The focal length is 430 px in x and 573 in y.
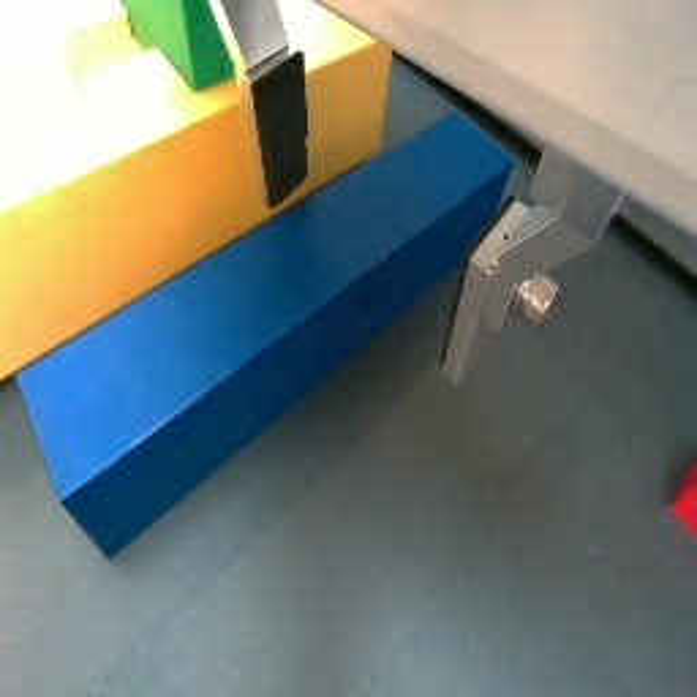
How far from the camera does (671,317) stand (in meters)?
0.207

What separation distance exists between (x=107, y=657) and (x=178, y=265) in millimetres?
115

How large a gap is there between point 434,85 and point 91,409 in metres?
0.264

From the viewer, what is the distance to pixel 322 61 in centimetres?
18.5

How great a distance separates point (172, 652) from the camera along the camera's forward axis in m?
0.126

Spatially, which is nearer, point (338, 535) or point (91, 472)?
point (91, 472)

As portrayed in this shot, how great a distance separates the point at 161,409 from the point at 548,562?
0.438 feet

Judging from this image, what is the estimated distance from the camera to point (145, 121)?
0.156 m

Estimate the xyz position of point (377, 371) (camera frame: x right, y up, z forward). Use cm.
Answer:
(1.5, -0.7, 17.9)

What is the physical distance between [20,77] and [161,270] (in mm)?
76

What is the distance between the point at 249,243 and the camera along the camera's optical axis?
15.5 cm

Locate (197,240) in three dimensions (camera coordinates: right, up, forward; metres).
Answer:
(-0.063, 0.036, 0.188)

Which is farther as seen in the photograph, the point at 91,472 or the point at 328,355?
the point at 328,355

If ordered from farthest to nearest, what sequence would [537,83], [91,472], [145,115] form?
[145,115]
[91,472]
[537,83]

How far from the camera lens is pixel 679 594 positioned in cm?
14.5

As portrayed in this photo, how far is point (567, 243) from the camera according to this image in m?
0.096

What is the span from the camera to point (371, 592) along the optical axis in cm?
13.8

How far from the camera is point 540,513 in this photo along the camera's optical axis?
0.155 m

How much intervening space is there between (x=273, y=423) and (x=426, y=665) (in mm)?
81

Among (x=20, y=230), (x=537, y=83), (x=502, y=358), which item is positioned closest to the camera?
(x=537, y=83)

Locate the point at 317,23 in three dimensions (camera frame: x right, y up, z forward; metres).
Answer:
(-0.011, 0.117, 0.202)

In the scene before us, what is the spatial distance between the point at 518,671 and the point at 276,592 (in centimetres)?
7.8

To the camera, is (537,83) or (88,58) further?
(88,58)
